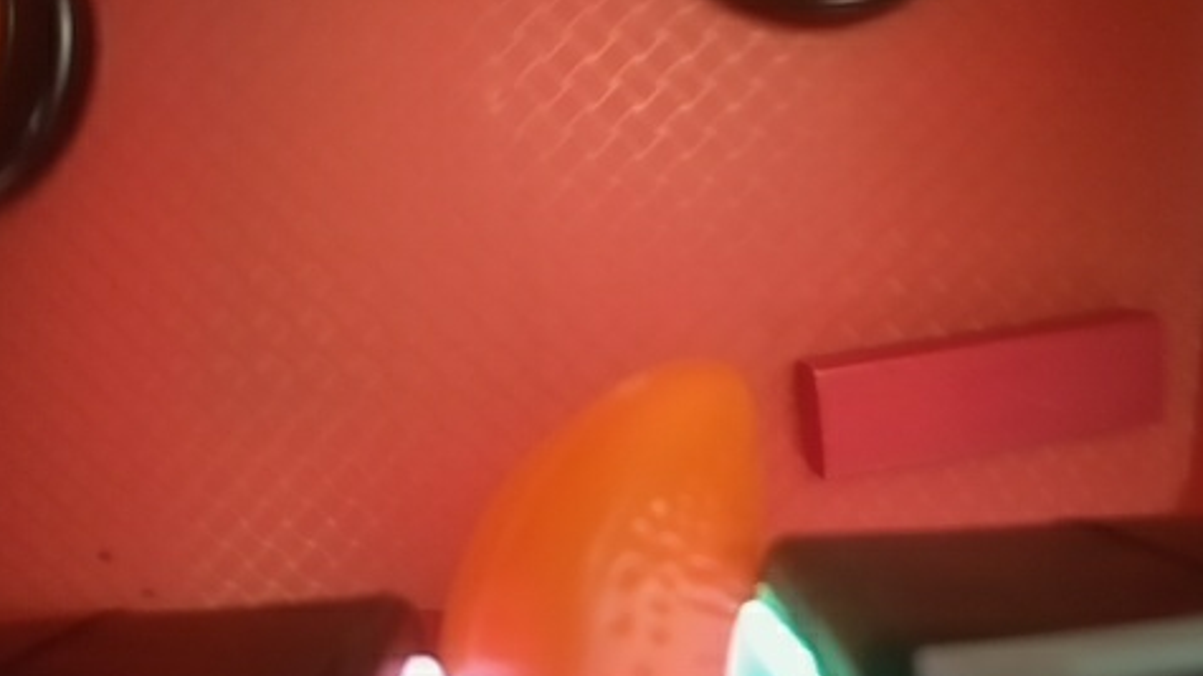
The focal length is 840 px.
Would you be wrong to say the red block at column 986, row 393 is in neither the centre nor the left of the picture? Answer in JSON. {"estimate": "no"}
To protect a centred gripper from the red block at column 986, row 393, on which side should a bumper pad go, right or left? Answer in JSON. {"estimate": "right"}
